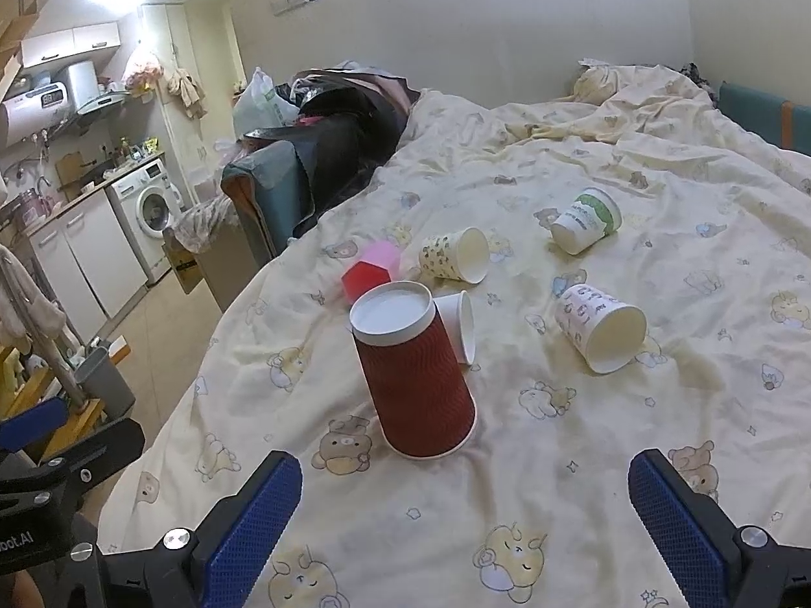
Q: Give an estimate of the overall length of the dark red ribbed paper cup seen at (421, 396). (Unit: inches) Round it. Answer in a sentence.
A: The estimated length of the dark red ribbed paper cup seen at (421, 396) is 5 inches.
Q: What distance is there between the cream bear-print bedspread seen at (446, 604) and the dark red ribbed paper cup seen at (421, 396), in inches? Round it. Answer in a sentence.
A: As the crow flies, the cream bear-print bedspread seen at (446, 604) to the dark red ribbed paper cup seen at (421, 396) is 6 inches.
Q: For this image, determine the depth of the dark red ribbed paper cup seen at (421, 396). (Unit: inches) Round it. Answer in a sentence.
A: In camera coordinates, the dark red ribbed paper cup seen at (421, 396) has a depth of 11 inches.
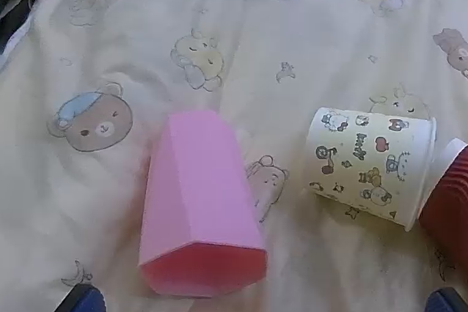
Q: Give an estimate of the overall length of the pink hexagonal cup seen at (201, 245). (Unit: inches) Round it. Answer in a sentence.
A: The estimated length of the pink hexagonal cup seen at (201, 245) is 4 inches.
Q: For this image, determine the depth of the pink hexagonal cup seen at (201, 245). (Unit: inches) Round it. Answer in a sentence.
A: In camera coordinates, the pink hexagonal cup seen at (201, 245) has a depth of 6 inches.
